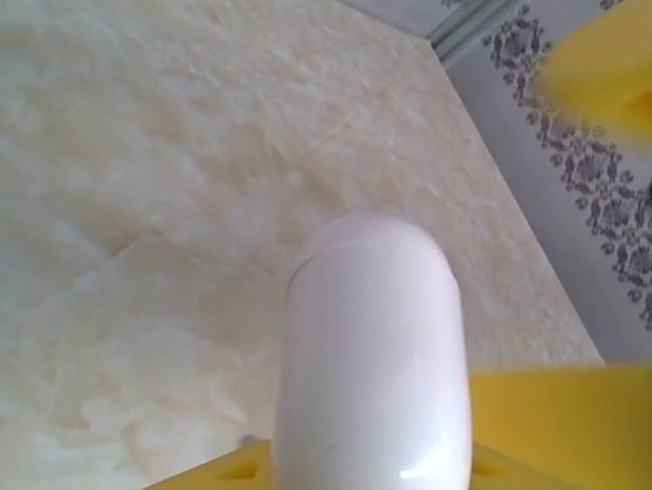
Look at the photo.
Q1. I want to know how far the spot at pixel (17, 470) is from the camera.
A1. The spot at pixel (17, 470) sits about 0.197 m away.

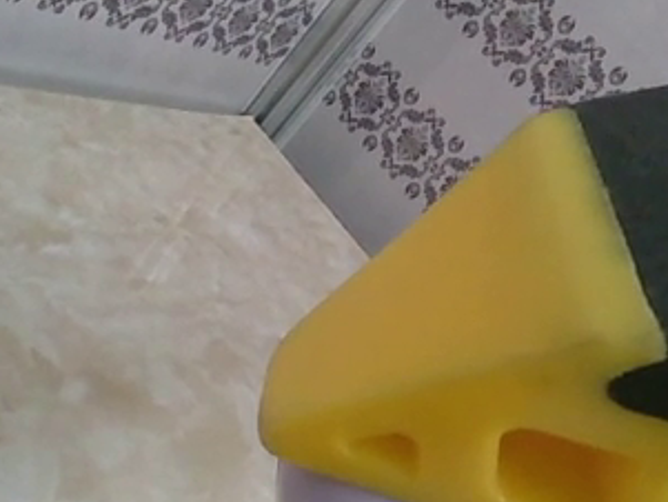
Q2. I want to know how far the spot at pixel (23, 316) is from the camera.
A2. The spot at pixel (23, 316) sits about 0.404 m away.

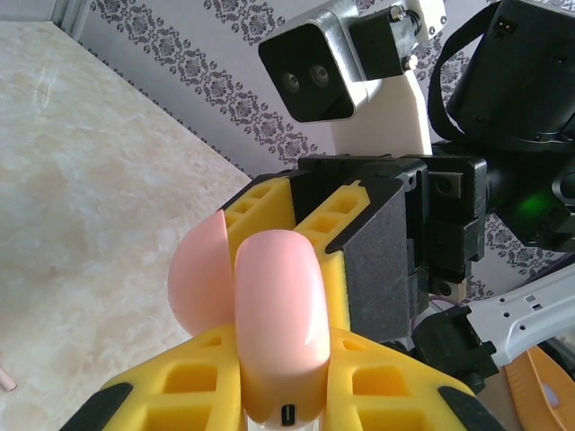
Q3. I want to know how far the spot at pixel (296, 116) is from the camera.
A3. The spot at pixel (296, 116) sits about 0.168 m away.

